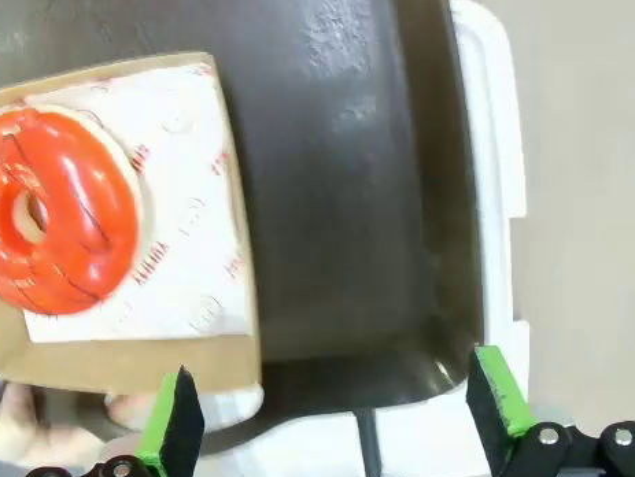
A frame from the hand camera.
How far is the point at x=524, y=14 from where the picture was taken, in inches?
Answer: approximately 14.3 in
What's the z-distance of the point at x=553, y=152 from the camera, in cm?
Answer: approximately 39.7 cm
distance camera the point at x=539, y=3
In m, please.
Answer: approximately 0.359 m
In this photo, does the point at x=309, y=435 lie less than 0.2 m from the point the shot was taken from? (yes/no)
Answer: no
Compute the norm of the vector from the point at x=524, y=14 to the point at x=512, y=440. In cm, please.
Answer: approximately 37.4 cm
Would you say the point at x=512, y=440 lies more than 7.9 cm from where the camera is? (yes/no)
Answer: yes
